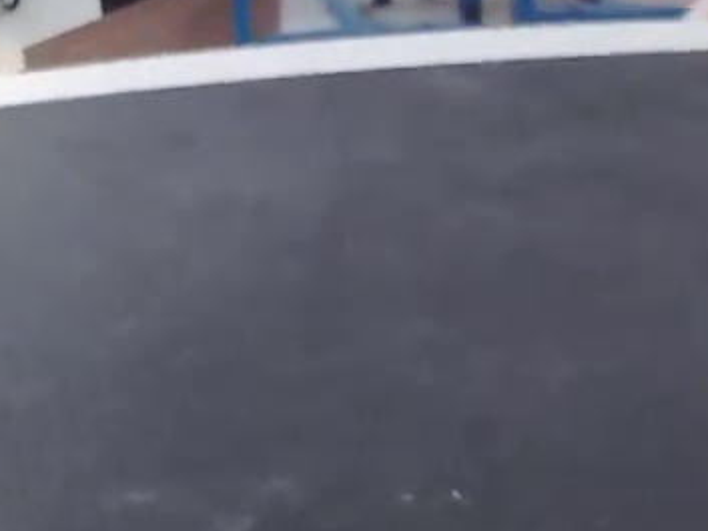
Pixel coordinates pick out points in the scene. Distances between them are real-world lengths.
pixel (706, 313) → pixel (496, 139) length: 28.1 centimetres
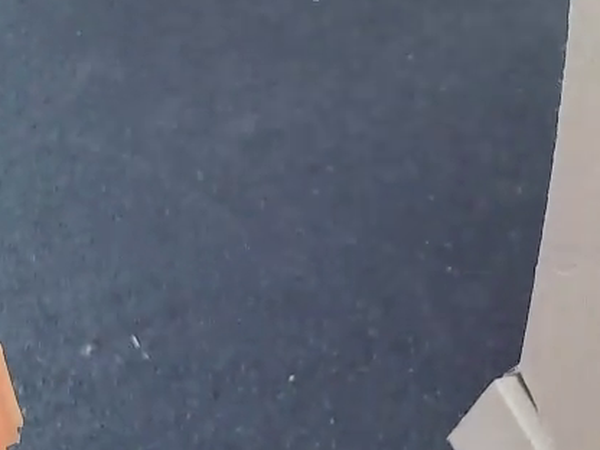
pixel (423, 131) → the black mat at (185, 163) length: 10.3 centimetres
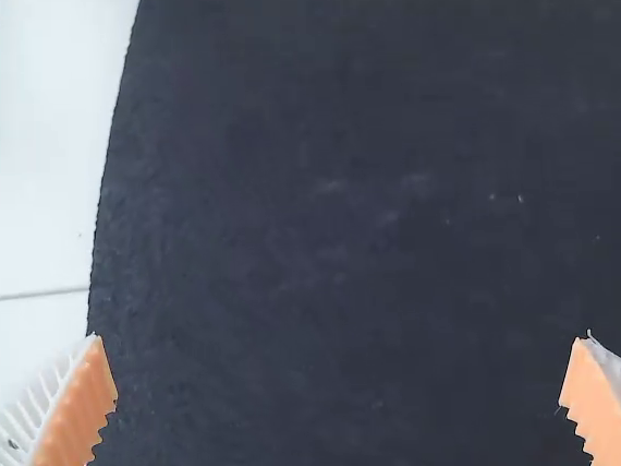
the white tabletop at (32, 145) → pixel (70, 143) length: 4.8 centimetres
